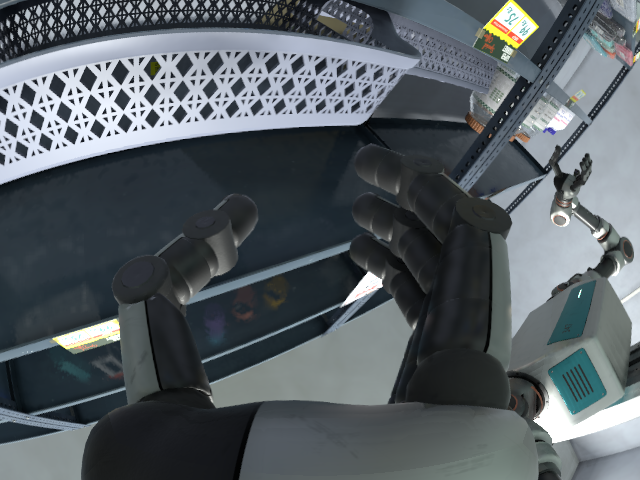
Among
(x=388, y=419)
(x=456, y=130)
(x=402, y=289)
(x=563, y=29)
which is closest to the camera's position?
(x=388, y=419)

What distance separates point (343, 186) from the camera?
65.4 centimetres

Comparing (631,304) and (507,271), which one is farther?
(631,304)

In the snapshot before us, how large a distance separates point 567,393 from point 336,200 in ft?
1.970

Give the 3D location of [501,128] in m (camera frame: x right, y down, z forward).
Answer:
(0.338, -0.208, 0.462)

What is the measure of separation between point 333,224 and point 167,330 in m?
0.512

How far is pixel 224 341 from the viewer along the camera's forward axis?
75.7 cm

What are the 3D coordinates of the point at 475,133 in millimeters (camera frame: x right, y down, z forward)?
(723, -495, 1207)

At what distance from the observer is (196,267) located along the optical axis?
3.88 inches

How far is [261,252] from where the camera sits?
48.9 cm

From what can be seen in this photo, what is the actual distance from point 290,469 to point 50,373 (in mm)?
929

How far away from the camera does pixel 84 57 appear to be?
7.4 centimetres

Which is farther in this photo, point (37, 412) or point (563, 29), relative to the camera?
point (37, 412)

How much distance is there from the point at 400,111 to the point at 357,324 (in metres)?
1.552

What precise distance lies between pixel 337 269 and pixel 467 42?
0.840 metres

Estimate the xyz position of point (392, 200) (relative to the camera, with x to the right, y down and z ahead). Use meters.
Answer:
(0.168, -0.092, 0.680)

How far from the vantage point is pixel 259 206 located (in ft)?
1.792

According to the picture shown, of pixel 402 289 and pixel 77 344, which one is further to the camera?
pixel 77 344

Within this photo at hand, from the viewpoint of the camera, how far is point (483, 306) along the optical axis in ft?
0.160

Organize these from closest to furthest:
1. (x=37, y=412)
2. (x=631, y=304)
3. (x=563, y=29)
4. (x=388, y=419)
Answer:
(x=388, y=419)
(x=563, y=29)
(x=37, y=412)
(x=631, y=304)

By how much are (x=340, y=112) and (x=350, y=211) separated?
42.5 cm

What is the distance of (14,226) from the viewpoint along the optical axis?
1.124 feet

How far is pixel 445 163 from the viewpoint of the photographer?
0.893 metres
